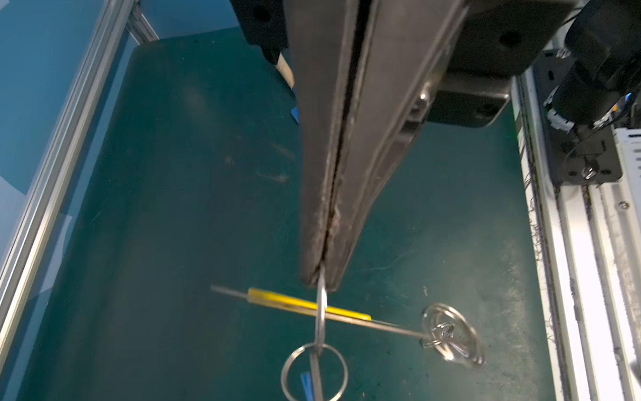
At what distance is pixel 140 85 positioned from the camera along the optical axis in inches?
23.98

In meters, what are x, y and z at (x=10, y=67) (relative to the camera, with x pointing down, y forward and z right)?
(-0.173, 0.431, -0.437)

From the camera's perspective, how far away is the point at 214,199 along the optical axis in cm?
46.2

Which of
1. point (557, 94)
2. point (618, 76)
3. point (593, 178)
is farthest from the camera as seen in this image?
point (557, 94)

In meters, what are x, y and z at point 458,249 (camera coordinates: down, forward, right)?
(0.060, 0.365, 0.174)

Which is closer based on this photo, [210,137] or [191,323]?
[191,323]

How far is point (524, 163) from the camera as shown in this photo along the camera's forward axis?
398 mm

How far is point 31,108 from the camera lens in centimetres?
45.2

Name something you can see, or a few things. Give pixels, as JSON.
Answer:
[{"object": "small split ring", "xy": [344, 382]}]

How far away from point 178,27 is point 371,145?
2.329 ft

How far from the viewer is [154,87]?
1.962 feet

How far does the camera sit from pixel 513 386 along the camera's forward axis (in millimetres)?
294

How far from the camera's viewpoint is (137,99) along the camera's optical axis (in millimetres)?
593

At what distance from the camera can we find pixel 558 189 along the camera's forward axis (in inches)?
14.91

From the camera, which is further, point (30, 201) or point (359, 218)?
point (30, 201)

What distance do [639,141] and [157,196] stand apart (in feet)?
2.240

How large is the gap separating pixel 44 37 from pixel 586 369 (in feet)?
2.724

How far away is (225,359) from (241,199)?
8.48 inches
